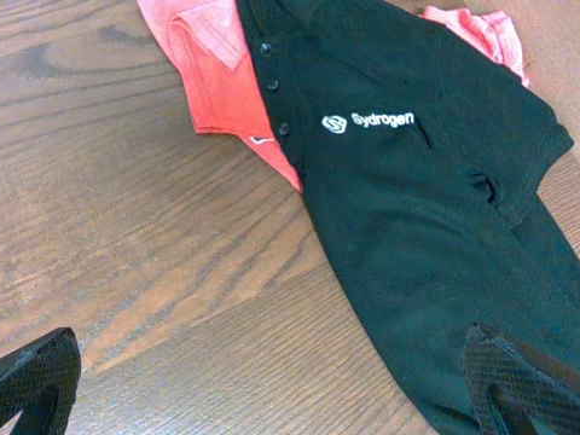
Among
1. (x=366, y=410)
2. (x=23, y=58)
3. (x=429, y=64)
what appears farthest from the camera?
(x=429, y=64)

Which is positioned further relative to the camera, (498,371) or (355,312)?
(355,312)

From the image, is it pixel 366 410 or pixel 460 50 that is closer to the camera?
pixel 366 410

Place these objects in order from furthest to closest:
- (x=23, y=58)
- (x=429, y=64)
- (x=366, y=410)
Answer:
(x=429, y=64), (x=23, y=58), (x=366, y=410)

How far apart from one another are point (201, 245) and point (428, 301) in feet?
0.629

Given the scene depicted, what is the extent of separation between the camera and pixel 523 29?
0.417 metres

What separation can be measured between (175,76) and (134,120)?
2.30 inches

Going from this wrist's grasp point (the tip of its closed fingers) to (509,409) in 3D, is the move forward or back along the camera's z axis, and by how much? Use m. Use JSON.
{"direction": "back", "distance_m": 0.017}

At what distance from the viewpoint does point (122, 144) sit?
0.328 m

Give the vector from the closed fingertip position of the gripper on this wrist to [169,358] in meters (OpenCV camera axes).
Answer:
(-0.084, 0.071, 0.194)

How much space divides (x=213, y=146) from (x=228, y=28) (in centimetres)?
11.7

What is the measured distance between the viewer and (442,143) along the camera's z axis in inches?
14.49

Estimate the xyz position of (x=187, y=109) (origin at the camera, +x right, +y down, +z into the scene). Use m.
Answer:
(-0.093, -0.098, 0.351)

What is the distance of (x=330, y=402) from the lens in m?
0.303

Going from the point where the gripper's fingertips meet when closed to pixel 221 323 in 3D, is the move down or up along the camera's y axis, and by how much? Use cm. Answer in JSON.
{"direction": "down", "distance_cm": 4.8}

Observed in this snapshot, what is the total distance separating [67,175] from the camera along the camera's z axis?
311mm

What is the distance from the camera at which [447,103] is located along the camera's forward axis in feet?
1.258

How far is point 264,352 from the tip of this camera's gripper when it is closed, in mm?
221

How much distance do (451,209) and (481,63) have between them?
0.168 meters

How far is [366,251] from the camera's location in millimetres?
330

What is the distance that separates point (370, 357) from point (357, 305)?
1.66 inches

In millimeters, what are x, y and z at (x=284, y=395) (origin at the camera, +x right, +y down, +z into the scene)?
(-5, 135, 297)

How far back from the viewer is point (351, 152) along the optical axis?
1.132 ft

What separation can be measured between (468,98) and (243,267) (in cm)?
27.3

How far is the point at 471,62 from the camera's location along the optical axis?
0.403 meters

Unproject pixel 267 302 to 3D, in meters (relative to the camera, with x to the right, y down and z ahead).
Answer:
(-0.018, 0.068, 0.315)

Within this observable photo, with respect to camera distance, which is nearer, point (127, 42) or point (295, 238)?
point (295, 238)
